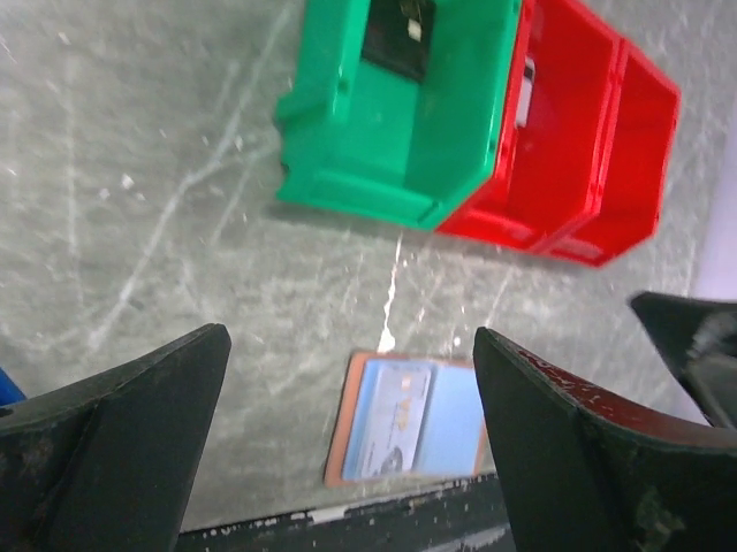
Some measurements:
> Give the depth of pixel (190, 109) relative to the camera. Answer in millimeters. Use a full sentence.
From the viewpoint of this photo, pixel (190, 109) is 254mm away.
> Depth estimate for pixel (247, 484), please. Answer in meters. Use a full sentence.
Pixel (247, 484) is at a depth of 0.307m.
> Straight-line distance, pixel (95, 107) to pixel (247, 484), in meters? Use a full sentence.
The vector from pixel (95, 107) to pixel (247, 484) has a length of 0.249m.
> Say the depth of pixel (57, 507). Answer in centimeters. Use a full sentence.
The estimated depth of pixel (57, 507) from the camera is 7.1cm.
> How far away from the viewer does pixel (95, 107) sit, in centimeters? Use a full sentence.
The distance from the camera to pixel (95, 107) is 22.8cm.
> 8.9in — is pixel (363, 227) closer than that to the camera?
No.
